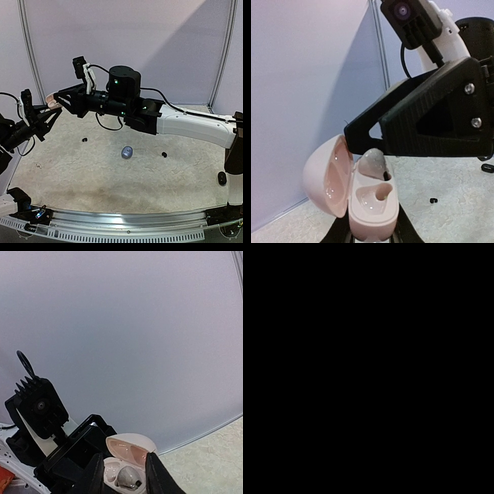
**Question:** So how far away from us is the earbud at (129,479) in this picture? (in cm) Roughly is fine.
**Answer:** 9

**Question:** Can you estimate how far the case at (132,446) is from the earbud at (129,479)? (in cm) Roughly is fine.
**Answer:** 2

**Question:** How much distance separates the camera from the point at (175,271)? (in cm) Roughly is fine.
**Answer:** 45

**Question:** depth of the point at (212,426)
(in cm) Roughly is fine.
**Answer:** 63

